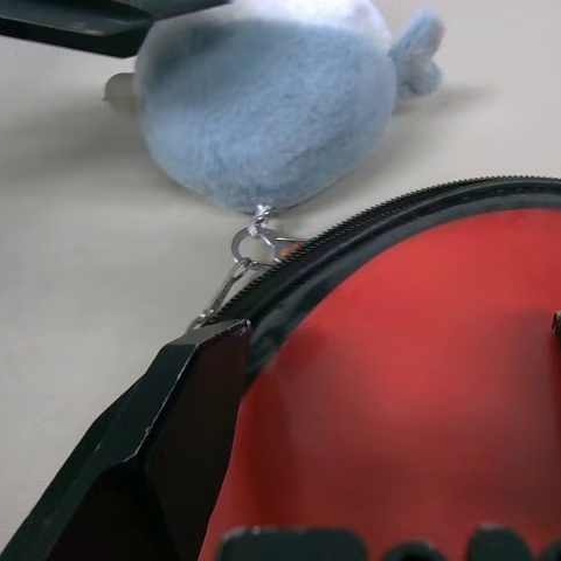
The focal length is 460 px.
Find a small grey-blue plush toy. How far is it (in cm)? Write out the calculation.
Pixel: (267, 98)
Edge pixels: (137, 105), (394, 105)
Size in the image = 394 - 137 = 257 px
True size ≈ 8.3 cm
Depth = focal length · true size / size in the image = 460 · 8.3 / 257 = 14.9 cm
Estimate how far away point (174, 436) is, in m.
0.06
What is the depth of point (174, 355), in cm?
7.2
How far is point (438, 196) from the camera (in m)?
0.12
